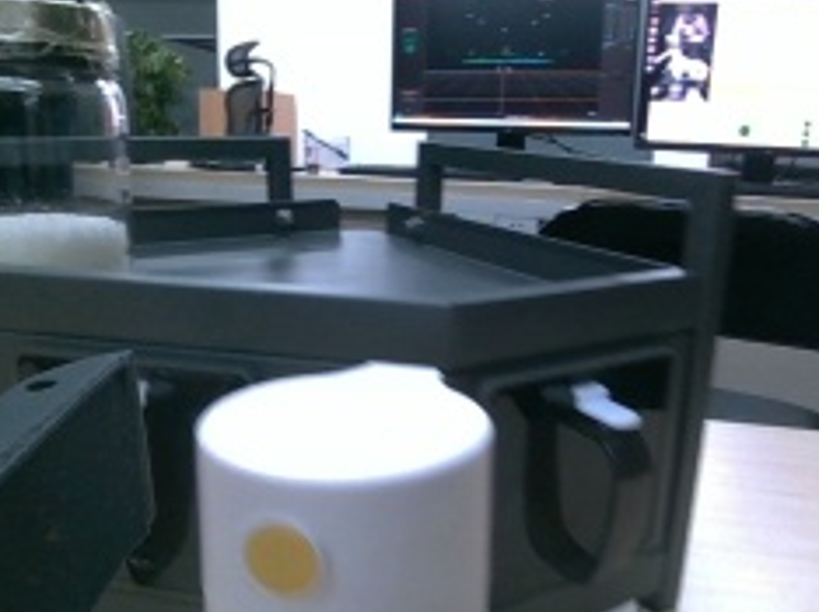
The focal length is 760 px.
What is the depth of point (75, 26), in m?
0.251
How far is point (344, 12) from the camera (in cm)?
353.3
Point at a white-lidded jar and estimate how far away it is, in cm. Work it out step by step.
Position in the image: (341, 456)
Endpoints: (204, 556), (488, 556)
Size in pixels = 488 - 204 = 284 px
Actual size ≈ 4.8 cm
Depth = focal length * actual size / size in pixels = 760 * 4.8 / 284 = 12.8 cm
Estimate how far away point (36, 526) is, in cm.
7.0
